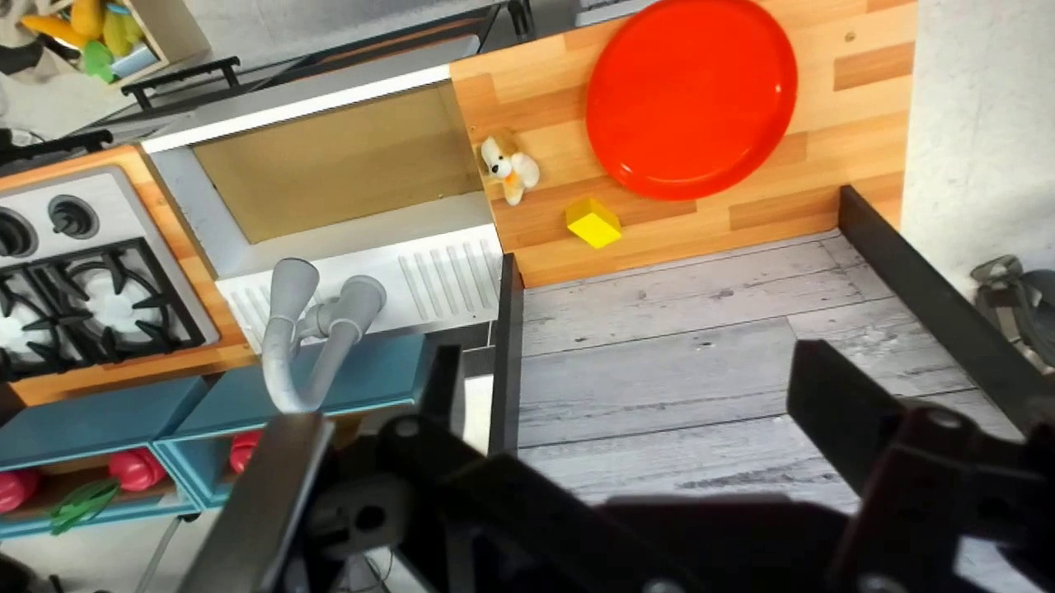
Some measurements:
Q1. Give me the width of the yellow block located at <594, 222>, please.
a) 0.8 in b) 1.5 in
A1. b) 1.5 in

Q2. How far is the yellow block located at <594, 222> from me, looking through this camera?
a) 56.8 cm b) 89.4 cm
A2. a) 56.8 cm

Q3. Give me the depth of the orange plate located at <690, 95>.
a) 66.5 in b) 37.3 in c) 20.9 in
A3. c) 20.9 in

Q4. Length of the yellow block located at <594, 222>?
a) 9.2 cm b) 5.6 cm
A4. b) 5.6 cm

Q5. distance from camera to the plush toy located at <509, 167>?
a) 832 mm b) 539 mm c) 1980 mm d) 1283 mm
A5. b) 539 mm

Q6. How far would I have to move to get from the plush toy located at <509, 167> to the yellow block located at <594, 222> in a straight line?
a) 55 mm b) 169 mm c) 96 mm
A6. c) 96 mm

